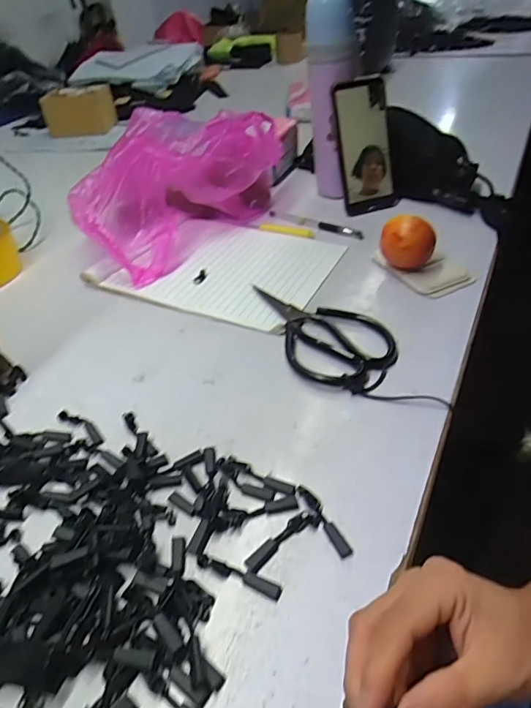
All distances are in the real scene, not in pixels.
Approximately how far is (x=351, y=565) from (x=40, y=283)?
57.9 cm

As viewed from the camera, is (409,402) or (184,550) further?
(409,402)

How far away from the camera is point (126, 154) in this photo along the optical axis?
573 mm

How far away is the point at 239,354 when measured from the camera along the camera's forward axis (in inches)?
18.43

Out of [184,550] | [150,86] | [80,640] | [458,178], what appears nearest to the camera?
[80,640]

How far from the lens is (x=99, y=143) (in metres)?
1.03

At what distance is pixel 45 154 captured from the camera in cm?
100.0

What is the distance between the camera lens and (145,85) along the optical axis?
3.914 feet

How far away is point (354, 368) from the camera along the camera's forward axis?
0.42 meters

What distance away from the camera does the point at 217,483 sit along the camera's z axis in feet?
1.16

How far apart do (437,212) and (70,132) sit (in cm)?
86.2

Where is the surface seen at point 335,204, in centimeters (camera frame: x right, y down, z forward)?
(9.7, -20.8, 65.5)

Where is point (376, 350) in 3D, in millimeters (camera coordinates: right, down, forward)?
(104, -3, 441)

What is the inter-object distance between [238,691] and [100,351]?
330mm

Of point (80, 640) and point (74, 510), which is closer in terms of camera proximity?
point (80, 640)

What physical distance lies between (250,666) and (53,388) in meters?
0.30

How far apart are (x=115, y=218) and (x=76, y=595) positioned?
1.380ft

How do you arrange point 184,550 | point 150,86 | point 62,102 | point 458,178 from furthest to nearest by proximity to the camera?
point 150,86, point 62,102, point 458,178, point 184,550

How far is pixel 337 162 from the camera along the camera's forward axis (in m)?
0.67

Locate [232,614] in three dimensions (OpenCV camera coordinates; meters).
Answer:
(-0.020, 0.156, 0.284)

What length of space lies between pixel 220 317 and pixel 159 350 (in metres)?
0.07

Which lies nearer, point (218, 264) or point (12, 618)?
point (12, 618)

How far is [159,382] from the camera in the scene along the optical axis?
0.44 metres
